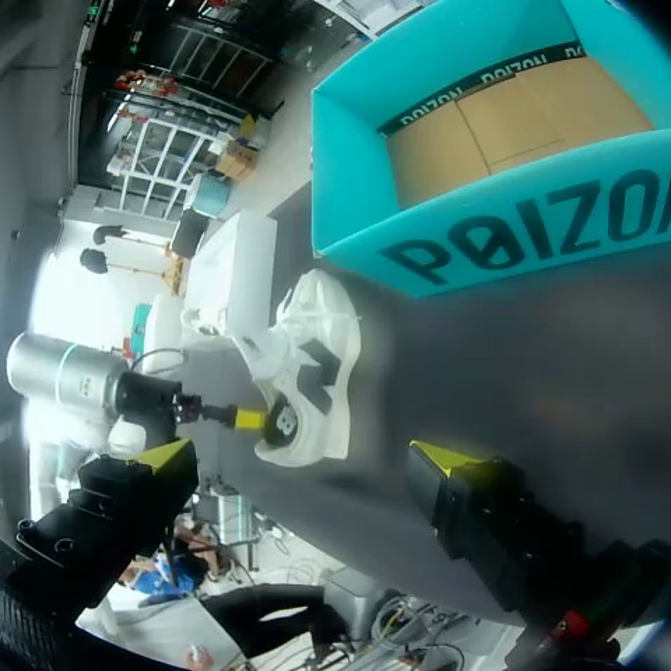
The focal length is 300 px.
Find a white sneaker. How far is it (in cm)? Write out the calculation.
Location: (301, 362)
Edge pixels: (253, 378), (357, 358)
Size in pixels = √((357 − 253)² + (378 − 358)²) = 106 px
True size ≈ 14.2 cm
Distance from the camera = focal length × true size / size in pixels = 300 × 14.2 / 106 = 40.2 cm
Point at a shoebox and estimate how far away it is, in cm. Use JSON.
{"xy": [496, 143], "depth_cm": 23.6}
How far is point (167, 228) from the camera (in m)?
4.515
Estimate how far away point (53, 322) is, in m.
3.389
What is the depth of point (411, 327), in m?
0.340
